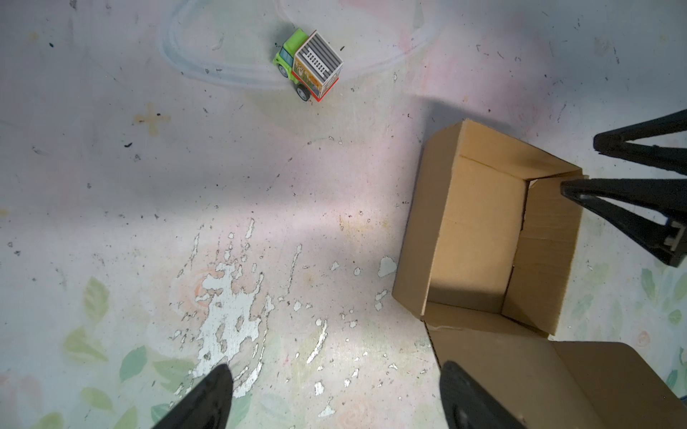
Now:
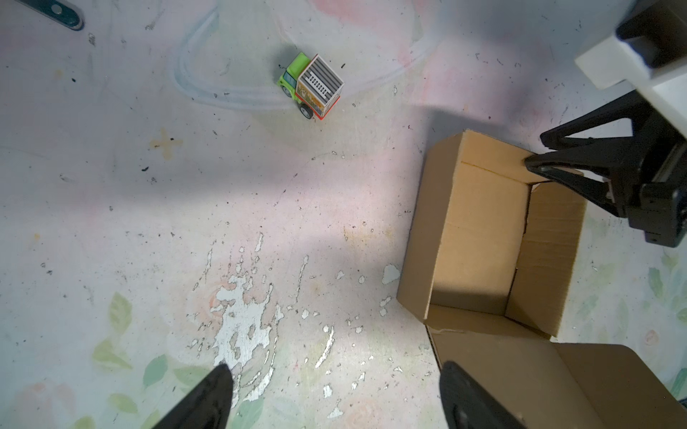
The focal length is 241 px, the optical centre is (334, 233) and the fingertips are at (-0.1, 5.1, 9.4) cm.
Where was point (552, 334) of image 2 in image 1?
[550, 332]
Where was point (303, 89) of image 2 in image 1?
[300, 66]
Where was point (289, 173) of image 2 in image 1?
[283, 157]
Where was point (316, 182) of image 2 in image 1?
[311, 168]
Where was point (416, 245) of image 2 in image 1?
[413, 238]
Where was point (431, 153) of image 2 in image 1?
[430, 143]
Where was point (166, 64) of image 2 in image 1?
[154, 34]
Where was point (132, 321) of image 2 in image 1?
[109, 309]
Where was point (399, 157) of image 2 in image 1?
[398, 146]
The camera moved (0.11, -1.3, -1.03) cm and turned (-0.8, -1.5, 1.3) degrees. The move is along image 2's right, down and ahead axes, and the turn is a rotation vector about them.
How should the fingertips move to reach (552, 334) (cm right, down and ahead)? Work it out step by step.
Same point in image 1: (550, 332)
Lens distortion: small
Without the rotation = (550, 332) rotated by (0.8, 1.5, -1.3) degrees = (563, 325)
Shift in x = 563 - 552 = 11 px
Pixels from centre = 563 - 334 = 229 px
Depth = (focal length * move right - pixels from centre * move ahead) / shift = (241 * 0.11 - 229 * (-1.03)) / 11 = (26.51 - (-235.87)) / 11 = 262.38 / 11 = 23.9 cm
Right of the camera ~ 21.8 cm
Down from the camera ~ 9.2 cm
From the fingertips = (right, down, depth) - fingertips = (21.8, 9.2, 23.9) - (-0.1, 5.1, 9.4) = (21.9, 4.1, 14.5) cm
Between the fingers? no
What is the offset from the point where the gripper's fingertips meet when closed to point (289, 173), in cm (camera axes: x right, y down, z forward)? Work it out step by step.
Same point in image 1: (283, 157)
Lens distortion: small
Without the rotation = (283, 157) rotated by (0.8, 1.5, -1.3) degrees = (288, 155)
Shift in y = 155 - 173 = -18 px
Pixels from centre = 155 - 233 = -78 px
Depth = (focal length * move down - pixels from centre * move ahead) / shift = (241 * (-1.3) - (-78) * (-1.03)) / (-18) = (-313.3 - 80.34) / (-18) = -393.64 / (-18) = 21.9 cm
Right of the camera ~ -4.1 cm
Down from the camera ~ -5.1 cm
From the fingertips = (right, down, depth) - fingertips = (-4.1, -5.1, 21.9) - (-0.1, 5.1, 9.4) = (-4.0, -10.2, 12.5) cm
Between the fingers? no
